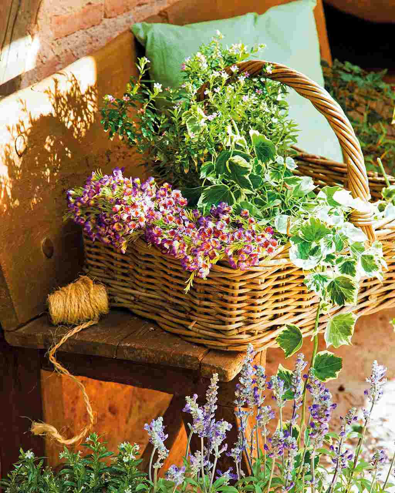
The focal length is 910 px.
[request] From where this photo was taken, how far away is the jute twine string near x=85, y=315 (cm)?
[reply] 150.3 cm.
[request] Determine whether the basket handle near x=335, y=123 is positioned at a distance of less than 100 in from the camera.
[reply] Yes.
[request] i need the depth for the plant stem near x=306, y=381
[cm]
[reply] 128.4 cm.
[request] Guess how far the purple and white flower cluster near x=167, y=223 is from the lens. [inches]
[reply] 54.2 in.
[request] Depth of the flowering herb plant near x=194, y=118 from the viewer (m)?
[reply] 1.455 m.
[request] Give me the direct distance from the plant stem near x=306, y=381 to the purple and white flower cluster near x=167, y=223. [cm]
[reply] 31.6 cm.
